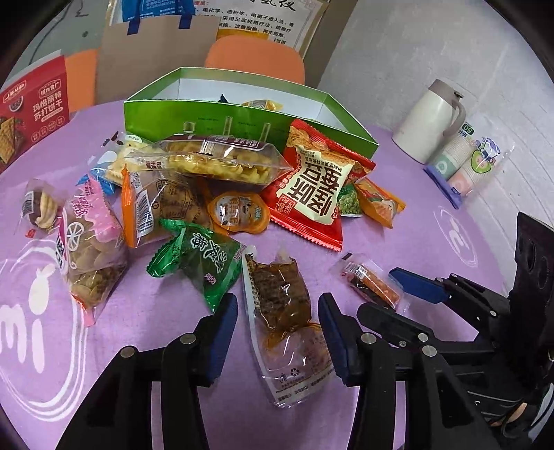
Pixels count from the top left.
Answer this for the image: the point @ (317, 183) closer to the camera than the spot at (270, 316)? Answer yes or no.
No.
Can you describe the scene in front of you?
I see a purple table scattered with small, colourful packets, with a green box with a white inside behind them. My black gripper reaches in from the bottom right, close to a clear packet with brown contents. A pale flask and some chairs are further back.
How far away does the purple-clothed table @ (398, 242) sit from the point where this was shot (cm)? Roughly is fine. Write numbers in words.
Twenty-two centimetres.
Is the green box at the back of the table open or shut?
Open at the top
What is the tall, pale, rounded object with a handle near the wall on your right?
A flask or jug
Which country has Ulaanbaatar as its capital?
Mongolia
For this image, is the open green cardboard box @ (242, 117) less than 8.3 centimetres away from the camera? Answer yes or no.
No.
